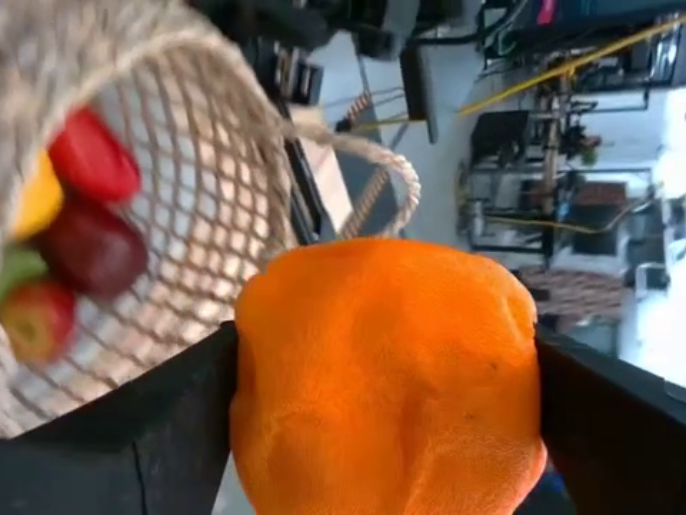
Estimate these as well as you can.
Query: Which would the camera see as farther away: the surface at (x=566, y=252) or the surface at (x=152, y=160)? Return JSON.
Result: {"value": "surface at (x=566, y=252)"}
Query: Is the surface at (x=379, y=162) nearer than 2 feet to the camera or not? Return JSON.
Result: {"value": true}
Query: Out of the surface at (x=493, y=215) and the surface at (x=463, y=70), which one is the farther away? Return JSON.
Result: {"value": "surface at (x=493, y=215)"}
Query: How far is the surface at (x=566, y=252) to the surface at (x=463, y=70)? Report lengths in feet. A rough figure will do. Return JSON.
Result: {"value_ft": 13}
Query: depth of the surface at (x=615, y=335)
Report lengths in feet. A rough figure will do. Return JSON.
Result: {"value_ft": 14}
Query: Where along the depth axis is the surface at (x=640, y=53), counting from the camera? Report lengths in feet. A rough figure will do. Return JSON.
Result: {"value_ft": 15}
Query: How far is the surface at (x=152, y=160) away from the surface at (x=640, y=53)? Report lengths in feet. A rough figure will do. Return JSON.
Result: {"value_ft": 19}
